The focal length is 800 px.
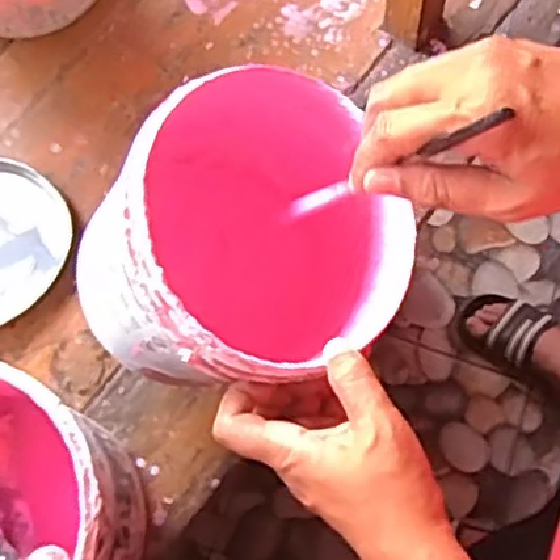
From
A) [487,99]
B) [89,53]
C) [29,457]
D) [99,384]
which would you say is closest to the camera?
[487,99]

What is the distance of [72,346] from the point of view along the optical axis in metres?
0.668

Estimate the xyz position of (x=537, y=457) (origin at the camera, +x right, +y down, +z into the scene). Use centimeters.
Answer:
(42.1, 28.3, 132.2)

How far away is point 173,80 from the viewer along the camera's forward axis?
2.361 ft

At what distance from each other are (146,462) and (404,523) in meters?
0.284

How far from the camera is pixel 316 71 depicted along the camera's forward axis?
0.710 meters

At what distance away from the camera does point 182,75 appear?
721 mm

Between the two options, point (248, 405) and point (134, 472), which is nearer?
point (248, 405)

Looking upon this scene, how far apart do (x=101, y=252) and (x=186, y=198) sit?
8.0cm

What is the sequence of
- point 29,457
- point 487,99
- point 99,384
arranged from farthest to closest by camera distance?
point 99,384 > point 29,457 > point 487,99

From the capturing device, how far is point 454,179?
1.142ft

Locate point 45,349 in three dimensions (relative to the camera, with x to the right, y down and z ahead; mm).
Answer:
(-184, 52, 669)

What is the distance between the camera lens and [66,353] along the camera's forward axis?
26.29 inches

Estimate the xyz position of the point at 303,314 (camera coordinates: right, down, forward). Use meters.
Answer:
(0.019, 0.023, 0.601)

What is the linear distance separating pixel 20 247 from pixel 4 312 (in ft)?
0.184

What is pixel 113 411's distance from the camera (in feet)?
2.151

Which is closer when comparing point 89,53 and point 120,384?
point 120,384

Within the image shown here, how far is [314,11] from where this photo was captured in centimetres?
72.7

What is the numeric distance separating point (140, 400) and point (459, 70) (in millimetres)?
416

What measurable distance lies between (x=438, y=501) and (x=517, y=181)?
177mm

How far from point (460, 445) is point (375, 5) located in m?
0.832

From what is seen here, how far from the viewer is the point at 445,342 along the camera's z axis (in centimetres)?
138.0
